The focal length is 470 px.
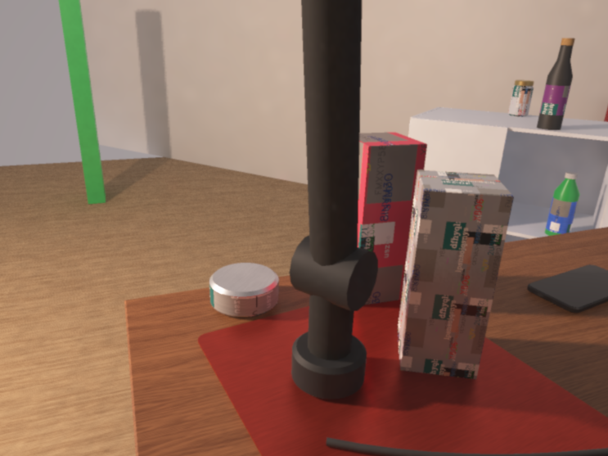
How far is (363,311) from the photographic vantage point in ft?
1.88

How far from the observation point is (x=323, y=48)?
1.027 ft

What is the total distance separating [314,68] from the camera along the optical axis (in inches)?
12.68

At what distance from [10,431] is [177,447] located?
4.465 feet

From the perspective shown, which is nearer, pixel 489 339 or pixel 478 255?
pixel 478 255

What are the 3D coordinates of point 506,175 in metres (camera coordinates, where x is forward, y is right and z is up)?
(1.647, 0.706, 0.183)

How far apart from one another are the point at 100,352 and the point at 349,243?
5.456ft

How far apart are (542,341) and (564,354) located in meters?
0.03

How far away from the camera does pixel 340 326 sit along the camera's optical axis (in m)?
0.41

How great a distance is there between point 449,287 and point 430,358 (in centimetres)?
8.0

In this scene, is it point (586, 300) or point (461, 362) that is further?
point (586, 300)

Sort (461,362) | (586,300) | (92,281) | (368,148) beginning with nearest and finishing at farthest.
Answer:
1. (461,362)
2. (368,148)
3. (586,300)
4. (92,281)

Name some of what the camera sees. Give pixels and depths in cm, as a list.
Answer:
- box [451, 271]: 42.4 cm
- can [244, 290]: 54.3 cm
- phone [579, 288]: 63.2 cm

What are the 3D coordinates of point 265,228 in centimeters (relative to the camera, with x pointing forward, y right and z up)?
(298.4, -24.7, -0.5)

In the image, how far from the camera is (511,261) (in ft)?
2.38

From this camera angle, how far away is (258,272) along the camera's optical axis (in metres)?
0.59

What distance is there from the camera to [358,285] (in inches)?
15.47

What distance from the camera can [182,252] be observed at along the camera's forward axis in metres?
2.61
